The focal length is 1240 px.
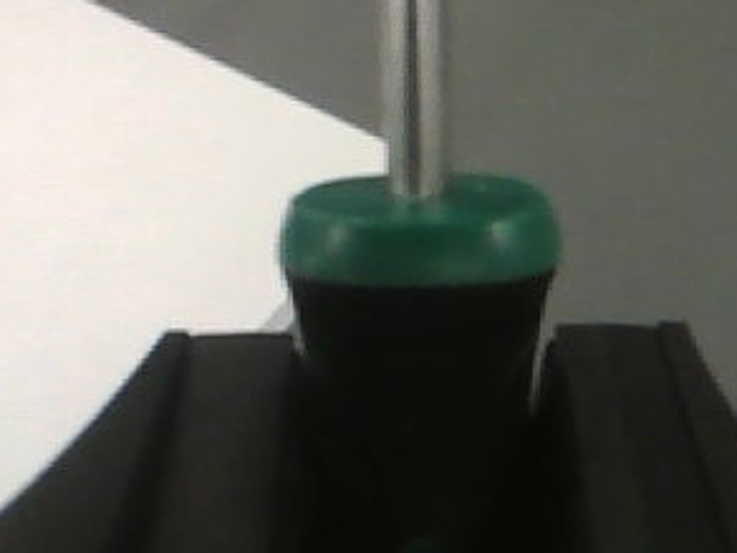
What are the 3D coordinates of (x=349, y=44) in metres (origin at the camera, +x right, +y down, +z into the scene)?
(-0.029, -0.345, 1.836)

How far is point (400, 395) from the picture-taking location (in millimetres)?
105

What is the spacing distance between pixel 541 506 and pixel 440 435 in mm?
10

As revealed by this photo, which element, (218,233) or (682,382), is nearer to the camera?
(682,382)

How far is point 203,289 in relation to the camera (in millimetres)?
587

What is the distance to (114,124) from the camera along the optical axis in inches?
25.89

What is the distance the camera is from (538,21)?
6.129 ft

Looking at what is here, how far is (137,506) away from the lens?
8.8 cm

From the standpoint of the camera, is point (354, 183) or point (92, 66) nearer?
point (354, 183)

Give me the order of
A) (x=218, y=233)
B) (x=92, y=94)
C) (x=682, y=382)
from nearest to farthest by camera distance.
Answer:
(x=682, y=382) → (x=218, y=233) → (x=92, y=94)

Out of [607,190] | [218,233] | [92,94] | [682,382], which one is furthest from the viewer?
[607,190]

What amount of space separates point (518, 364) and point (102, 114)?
0.586m

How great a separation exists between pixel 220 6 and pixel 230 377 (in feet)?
6.055

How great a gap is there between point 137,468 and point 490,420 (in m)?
0.030

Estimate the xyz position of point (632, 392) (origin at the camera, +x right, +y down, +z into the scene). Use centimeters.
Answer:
(2.1, 0.9, 10.1)

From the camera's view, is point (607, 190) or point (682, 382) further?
point (607, 190)

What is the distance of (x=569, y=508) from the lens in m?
0.092

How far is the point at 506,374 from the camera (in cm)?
10.4

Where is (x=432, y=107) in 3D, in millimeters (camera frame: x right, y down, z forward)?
(6, -15, 112)

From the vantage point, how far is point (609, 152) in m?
1.690

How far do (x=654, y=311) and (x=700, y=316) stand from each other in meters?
0.054

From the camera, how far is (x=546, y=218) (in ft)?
0.349

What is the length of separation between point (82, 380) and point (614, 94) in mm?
1335
